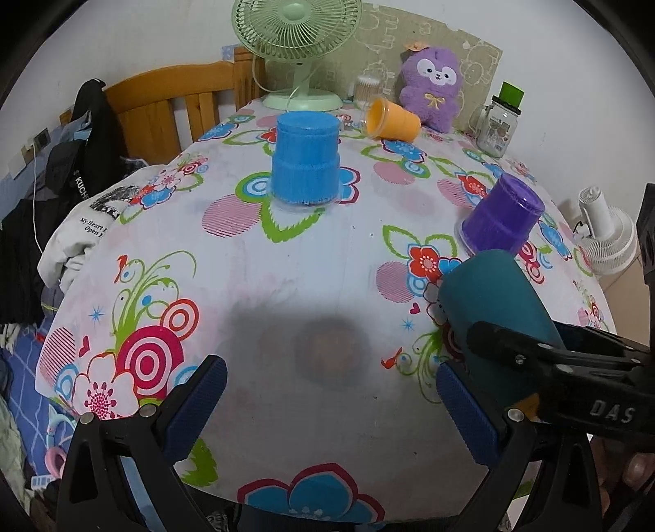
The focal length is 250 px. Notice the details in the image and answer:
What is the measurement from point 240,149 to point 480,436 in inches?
14.74

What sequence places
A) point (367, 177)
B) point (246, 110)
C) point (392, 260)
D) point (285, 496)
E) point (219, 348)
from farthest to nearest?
point (246, 110)
point (367, 177)
point (392, 260)
point (219, 348)
point (285, 496)

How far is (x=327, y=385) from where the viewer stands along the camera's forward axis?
141mm

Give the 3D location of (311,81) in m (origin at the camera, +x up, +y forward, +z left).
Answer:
(0.516, 0.480, 0.046)

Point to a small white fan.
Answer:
(606,237)

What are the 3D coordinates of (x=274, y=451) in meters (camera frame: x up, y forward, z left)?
(-0.091, 0.114, 0.030)

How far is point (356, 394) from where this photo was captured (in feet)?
0.456

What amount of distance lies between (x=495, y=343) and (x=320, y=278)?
12.5 centimetres

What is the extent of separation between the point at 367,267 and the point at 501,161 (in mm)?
514

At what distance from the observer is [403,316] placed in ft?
0.569

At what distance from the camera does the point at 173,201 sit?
22.1 centimetres

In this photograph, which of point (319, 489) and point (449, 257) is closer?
point (319, 489)

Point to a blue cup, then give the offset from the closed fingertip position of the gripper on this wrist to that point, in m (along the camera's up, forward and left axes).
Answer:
[306, 158], offset (0.138, 0.055, 0.019)

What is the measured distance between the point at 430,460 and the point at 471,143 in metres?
0.615

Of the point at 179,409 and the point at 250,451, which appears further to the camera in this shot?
the point at 250,451

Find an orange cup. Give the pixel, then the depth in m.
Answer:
[392,120], 0.311 m

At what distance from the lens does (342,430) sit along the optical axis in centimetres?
12.6

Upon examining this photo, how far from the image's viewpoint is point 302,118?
0.587ft

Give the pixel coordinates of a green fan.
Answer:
(299,45)

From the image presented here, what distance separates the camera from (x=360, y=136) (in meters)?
0.351

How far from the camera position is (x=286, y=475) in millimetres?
107
